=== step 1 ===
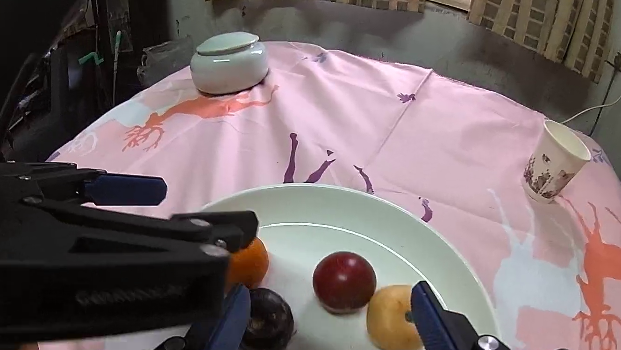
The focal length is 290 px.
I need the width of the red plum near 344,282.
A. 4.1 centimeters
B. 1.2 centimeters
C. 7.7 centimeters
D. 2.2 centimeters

A

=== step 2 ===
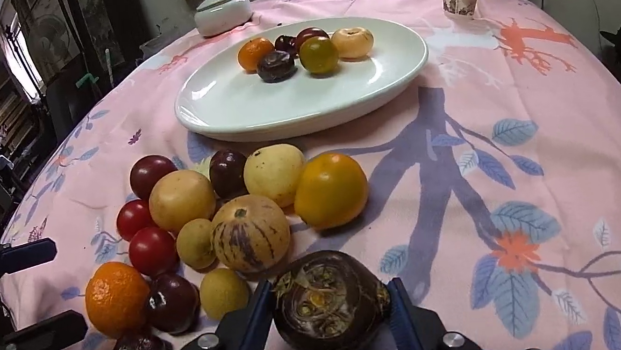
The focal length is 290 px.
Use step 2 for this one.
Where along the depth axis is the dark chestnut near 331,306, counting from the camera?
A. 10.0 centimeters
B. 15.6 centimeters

A

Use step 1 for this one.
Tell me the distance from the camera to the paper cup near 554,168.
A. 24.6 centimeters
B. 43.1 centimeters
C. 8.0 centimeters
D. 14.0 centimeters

A

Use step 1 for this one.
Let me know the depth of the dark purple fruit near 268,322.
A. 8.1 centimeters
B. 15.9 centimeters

B

